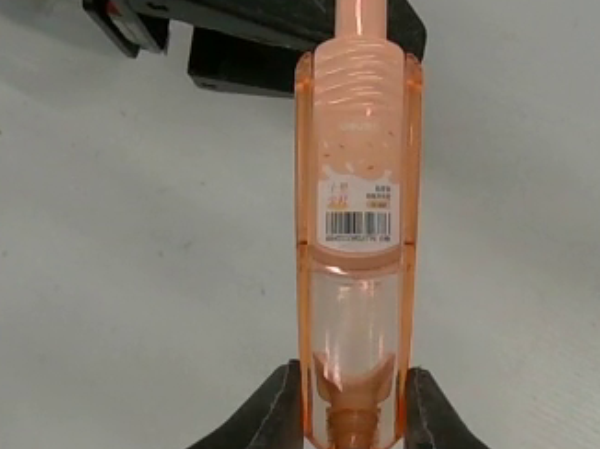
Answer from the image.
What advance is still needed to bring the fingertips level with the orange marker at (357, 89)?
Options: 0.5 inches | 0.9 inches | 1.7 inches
1.7 inches
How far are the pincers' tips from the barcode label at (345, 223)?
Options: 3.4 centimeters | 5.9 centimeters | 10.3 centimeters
3.4 centimeters
